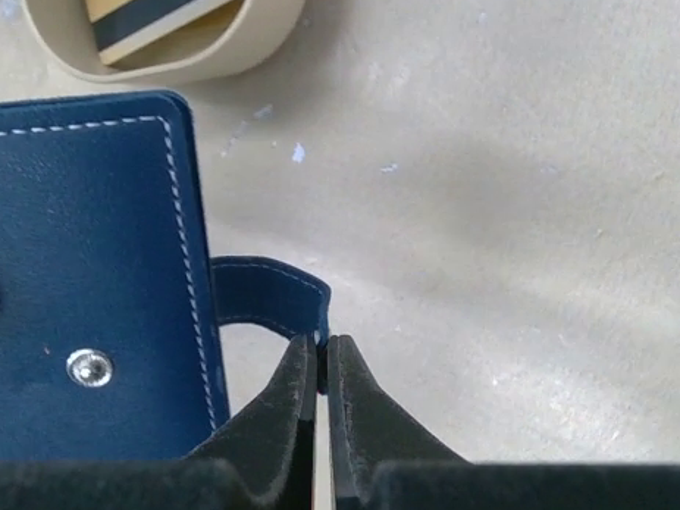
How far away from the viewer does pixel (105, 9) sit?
24.5cm.
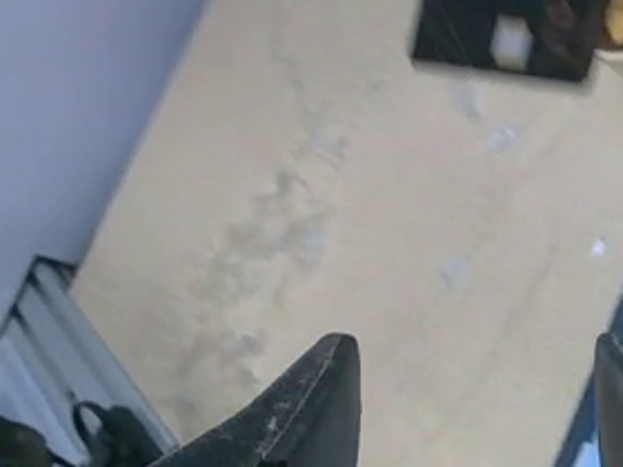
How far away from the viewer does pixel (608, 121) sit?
41.3cm.
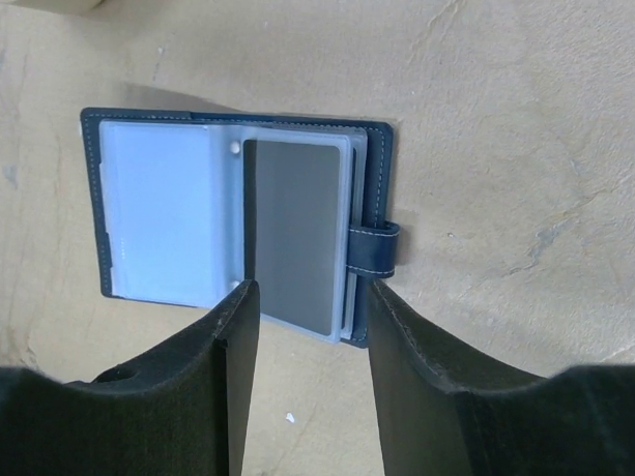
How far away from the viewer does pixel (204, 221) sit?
22.6cm.
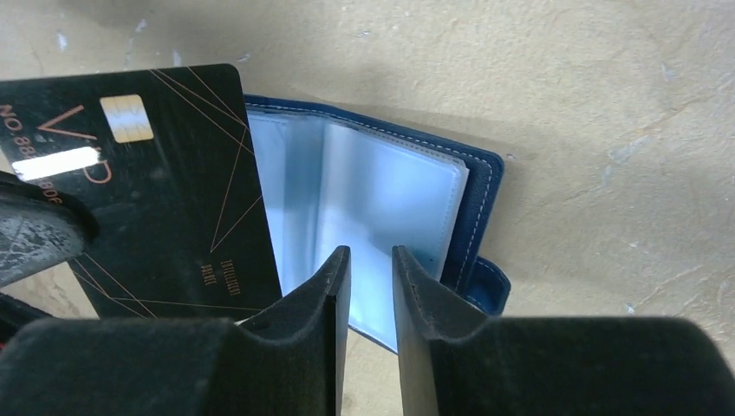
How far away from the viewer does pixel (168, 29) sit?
16.6cm.
